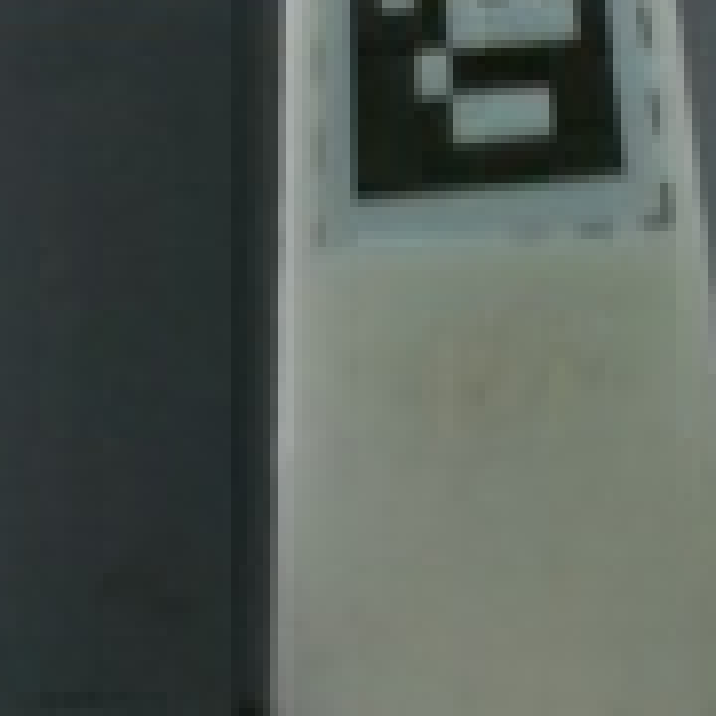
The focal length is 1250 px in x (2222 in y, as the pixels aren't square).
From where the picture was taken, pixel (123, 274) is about 10.0 inches away.
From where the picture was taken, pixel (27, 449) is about 11.0 inches away.
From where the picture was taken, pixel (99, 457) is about 11.1 inches away.
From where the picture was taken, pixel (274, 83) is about 9.1 inches away.
